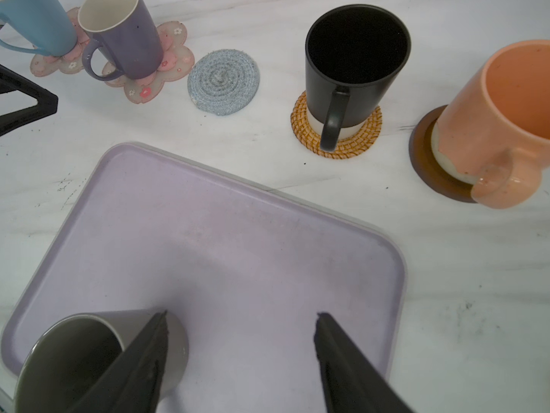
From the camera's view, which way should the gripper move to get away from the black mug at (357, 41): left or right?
left
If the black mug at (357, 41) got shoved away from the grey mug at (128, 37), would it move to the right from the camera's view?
yes
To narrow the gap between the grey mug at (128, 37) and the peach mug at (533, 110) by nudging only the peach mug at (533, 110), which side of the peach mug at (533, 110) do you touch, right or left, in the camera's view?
right
